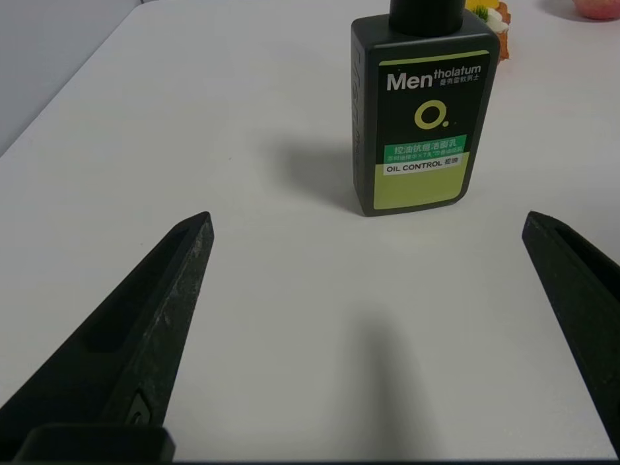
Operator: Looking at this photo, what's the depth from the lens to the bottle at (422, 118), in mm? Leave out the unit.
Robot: 201
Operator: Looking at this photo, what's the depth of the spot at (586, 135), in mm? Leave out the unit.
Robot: 290
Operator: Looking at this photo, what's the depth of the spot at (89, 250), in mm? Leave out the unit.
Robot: 254
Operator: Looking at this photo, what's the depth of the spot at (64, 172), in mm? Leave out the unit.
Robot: 309
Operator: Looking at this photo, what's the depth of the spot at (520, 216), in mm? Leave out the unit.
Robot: 243
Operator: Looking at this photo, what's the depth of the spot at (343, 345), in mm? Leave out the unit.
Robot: 198
